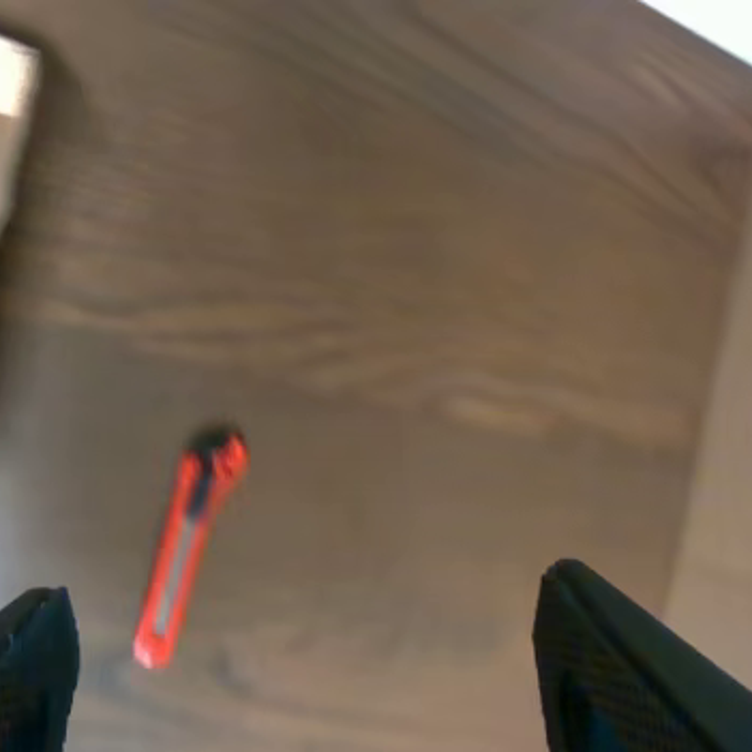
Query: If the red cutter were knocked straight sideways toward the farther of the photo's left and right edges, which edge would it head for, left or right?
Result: right
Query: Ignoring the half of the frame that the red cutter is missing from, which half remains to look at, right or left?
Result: left
